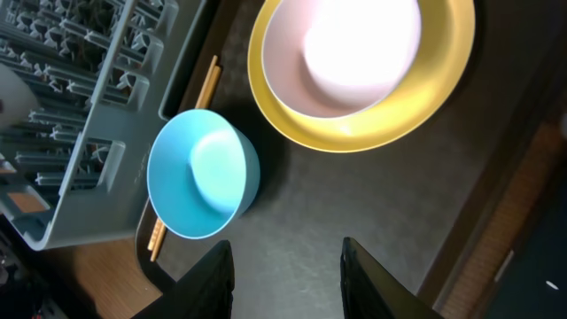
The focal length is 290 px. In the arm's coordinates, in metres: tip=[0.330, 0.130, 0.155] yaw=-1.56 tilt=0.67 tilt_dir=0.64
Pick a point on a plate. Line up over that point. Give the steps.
Plate: pixel (359, 132)
Spot straight below the gripper: (365, 217)
Offset right in the picture ≈ -0.001 m
Offset up in the picture ≈ 0.071 m
Picture right, in the arm's axes = (cos(yaw), sin(yaw)) = (cos(-1.56), sin(-1.56)) = (0.011, -1.000)
Picture up, in the arm's axes = (-sin(yaw), cos(yaw)) = (1.000, 0.011)
Move = offset right * picture right + offset up * picture up = -0.001 * (0.011, -1.000) + 0.071 * (1.000, 0.011) = (0.071, 0.002) m
Target = tip + move = (0.330, 0.130) + (0.071, 0.002) = (0.401, 0.132) m
Distance to move = sqrt(0.071^2 + 0.002^2) = 0.071 m
Lined up already (within 0.02 m)? 0.071 >= 0.02, so no
